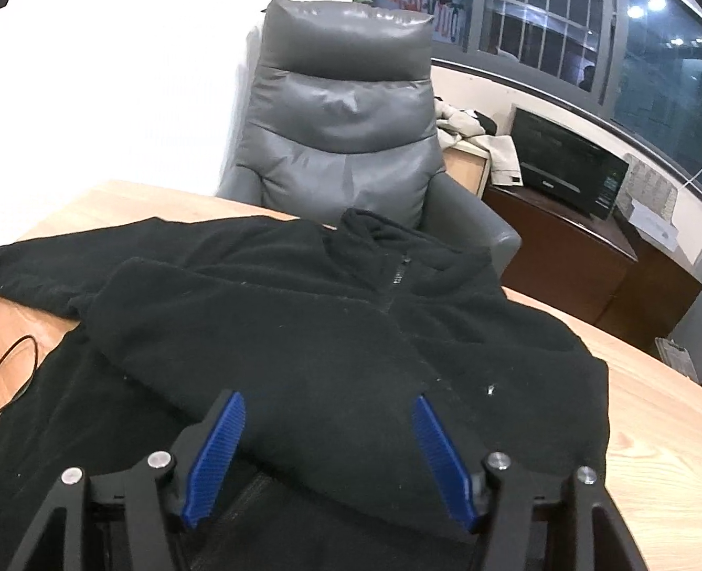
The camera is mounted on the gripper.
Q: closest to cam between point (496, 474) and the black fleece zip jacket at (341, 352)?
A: point (496, 474)
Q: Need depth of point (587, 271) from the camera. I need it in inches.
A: 39 inches
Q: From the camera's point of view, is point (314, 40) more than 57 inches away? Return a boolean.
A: false
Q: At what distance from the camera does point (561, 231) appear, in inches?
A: 38 inches
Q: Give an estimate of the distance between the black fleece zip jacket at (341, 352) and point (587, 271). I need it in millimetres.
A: 1196 millimetres
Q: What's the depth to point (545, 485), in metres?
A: 0.06 metres
